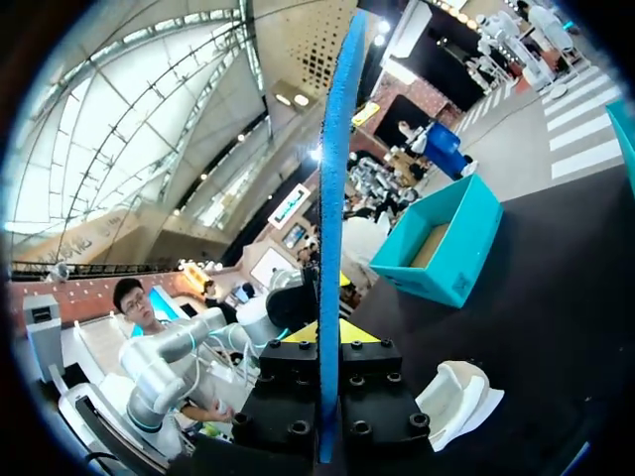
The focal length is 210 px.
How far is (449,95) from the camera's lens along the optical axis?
416.7cm

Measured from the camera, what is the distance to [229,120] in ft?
14.915

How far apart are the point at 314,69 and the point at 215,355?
23.686 feet

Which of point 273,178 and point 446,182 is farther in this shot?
point 273,178

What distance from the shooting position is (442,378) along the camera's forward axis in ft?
0.690

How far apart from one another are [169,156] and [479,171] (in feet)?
20.418

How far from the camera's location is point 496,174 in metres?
1.755

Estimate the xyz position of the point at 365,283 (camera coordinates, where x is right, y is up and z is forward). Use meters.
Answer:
(0.221, -0.253, 1.328)

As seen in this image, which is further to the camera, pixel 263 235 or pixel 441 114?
pixel 263 235

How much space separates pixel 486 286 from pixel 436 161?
2.981 meters

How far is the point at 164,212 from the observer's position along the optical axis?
423.1cm

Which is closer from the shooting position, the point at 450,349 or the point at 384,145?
the point at 450,349

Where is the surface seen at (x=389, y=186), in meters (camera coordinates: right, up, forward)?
(1.241, 1.225, 4.257)

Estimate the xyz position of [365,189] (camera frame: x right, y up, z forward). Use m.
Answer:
(0.758, 1.204, 4.508)

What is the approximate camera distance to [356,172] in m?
4.474

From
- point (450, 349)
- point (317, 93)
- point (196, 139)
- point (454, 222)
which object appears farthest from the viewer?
point (317, 93)

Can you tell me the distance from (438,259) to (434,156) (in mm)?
2939

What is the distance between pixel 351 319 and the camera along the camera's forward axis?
884mm

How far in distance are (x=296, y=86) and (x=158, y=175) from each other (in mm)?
4933

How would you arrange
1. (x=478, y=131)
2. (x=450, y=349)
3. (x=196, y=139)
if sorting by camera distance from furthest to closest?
1. (x=196, y=139)
2. (x=478, y=131)
3. (x=450, y=349)

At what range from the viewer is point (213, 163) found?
16.757 feet

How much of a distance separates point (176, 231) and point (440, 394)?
21.539ft

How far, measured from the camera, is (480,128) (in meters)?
2.854
